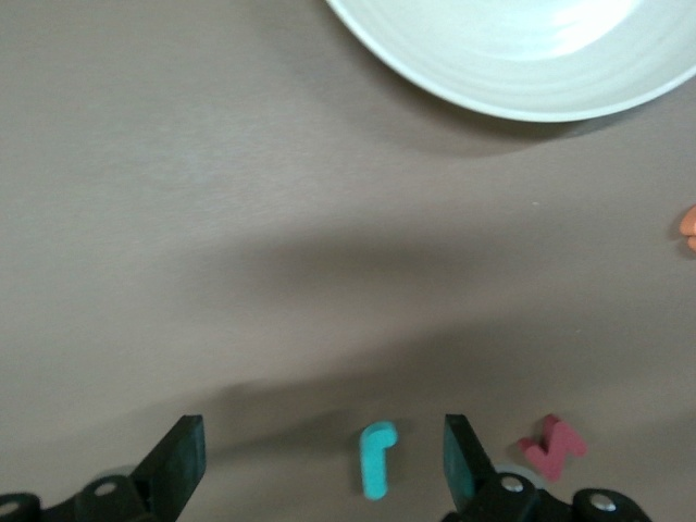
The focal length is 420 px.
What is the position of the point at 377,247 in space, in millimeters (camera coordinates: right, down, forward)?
(11, -8, 182)

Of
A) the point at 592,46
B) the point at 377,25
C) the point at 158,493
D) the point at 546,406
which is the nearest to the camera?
the point at 158,493

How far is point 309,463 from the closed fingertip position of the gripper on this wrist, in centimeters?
4.0

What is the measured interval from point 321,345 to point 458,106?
0.119 metres

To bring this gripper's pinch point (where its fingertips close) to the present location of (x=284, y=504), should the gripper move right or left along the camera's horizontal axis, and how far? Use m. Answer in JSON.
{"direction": "left", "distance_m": 0.020}

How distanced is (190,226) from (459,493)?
0.457 feet

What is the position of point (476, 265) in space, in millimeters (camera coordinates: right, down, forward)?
(56, 0, 187)

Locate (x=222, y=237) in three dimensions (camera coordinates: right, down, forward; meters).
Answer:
(-0.054, -0.012, 0.176)

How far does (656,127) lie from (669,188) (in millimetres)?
28

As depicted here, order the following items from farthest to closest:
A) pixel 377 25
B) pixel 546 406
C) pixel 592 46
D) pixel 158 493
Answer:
pixel 546 406 → pixel 592 46 → pixel 377 25 → pixel 158 493

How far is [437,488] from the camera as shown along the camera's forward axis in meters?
0.197

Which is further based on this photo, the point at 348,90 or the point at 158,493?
the point at 348,90

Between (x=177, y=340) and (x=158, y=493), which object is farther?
(x=177, y=340)

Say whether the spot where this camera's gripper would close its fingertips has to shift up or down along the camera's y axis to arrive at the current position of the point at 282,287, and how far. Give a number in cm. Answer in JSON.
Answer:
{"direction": "up", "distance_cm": 5.3}

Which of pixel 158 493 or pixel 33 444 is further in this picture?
pixel 33 444

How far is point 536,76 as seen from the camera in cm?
17.1

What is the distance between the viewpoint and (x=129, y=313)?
0.177 meters

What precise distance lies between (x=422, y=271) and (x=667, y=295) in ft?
0.390

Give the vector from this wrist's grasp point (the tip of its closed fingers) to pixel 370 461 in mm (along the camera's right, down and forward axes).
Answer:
(19, 24, 21)

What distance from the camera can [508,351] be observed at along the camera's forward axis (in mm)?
193

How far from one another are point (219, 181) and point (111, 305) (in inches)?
2.73

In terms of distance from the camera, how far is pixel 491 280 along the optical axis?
0.188m

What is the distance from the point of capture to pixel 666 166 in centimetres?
18.9

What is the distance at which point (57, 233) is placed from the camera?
0.561ft

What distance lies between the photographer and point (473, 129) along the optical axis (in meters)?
0.180

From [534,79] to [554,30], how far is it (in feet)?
0.081

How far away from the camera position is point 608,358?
0.650ft
